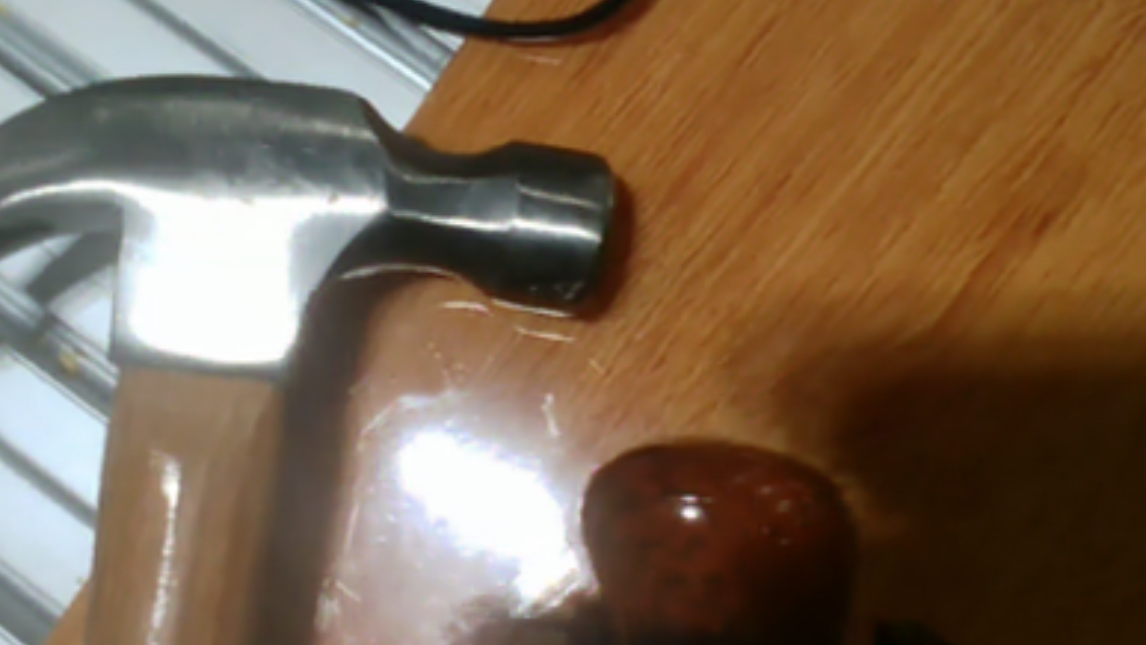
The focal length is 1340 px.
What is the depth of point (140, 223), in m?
0.216
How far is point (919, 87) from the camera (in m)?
0.253
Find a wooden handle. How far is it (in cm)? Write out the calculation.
Location: (193, 436)
Endpoints: (89, 620), (251, 642)
Apparent span = sqrt((251 - 89)**2 + (642 - 620)**2) = 163 px
Physical span ~ 2.6 cm
Depth = focal length * physical span / apparent span = 1340 * 2.6 / 163 = 21.4 cm
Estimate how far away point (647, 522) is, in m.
0.202
